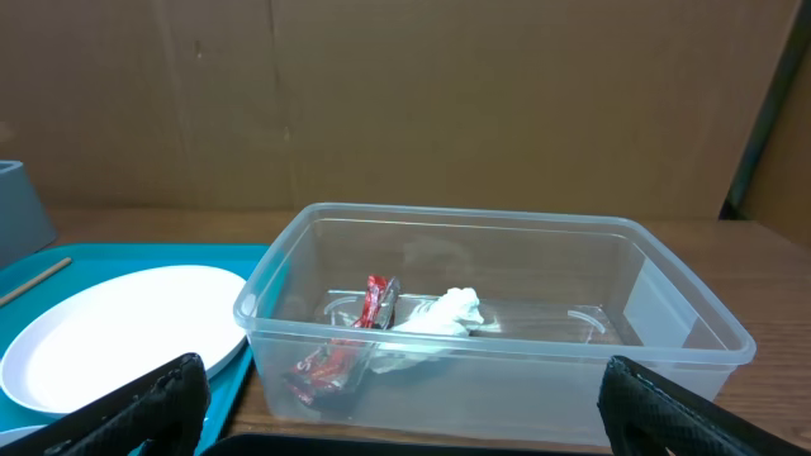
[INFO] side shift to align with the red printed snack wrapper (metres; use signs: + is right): -0.052
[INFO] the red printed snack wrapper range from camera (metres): 0.271
